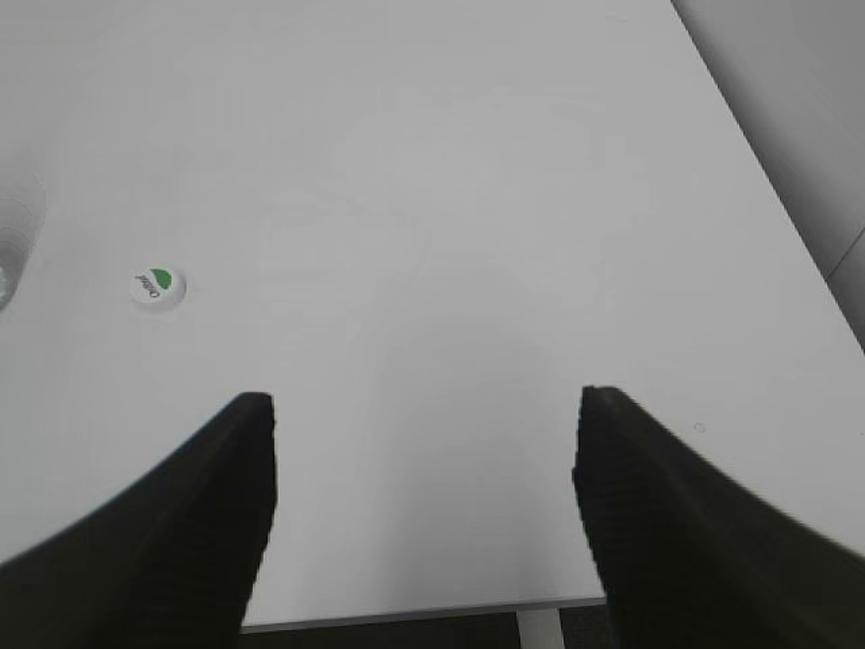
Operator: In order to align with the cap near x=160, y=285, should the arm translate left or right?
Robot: It's left for the cap near x=160, y=285.
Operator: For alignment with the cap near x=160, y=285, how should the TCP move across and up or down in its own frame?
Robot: It's 0.160 m to the left and 0.088 m down in the gripper's frame.
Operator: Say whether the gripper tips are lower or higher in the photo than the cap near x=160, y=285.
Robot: The gripper tips are lower in the photo.
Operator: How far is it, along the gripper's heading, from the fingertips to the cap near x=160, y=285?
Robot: That'd be 0.280 m.
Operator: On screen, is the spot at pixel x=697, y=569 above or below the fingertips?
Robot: In the picture, the spot at pixel x=697, y=569 is below the fingertips.
